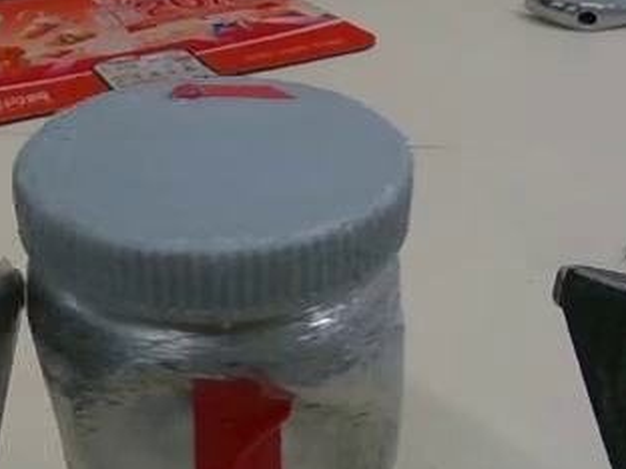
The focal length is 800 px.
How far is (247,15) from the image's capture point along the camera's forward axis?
500 mm

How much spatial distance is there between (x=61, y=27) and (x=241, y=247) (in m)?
0.450

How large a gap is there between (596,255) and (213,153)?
20.8 cm

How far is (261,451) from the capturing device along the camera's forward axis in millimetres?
91

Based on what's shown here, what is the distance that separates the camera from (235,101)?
4.23 inches

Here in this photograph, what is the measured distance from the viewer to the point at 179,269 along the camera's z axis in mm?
76

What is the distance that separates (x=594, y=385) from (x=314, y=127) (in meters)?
0.045

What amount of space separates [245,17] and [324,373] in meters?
0.441

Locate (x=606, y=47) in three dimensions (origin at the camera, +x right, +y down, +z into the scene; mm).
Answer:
(160, -104, 458)

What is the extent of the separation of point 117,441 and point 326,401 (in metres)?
0.025

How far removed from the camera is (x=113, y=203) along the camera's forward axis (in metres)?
0.082

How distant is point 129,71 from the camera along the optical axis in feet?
1.367

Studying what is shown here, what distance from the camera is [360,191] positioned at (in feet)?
0.282

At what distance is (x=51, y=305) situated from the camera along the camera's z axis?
3.38 inches

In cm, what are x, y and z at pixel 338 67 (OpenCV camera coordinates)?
(1.2, -9.1, 43.2)

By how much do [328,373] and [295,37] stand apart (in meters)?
0.400

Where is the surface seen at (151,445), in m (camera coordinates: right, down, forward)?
(-0.019, 0.024, 0.089)

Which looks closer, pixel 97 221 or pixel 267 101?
pixel 97 221

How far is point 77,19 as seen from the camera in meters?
0.495
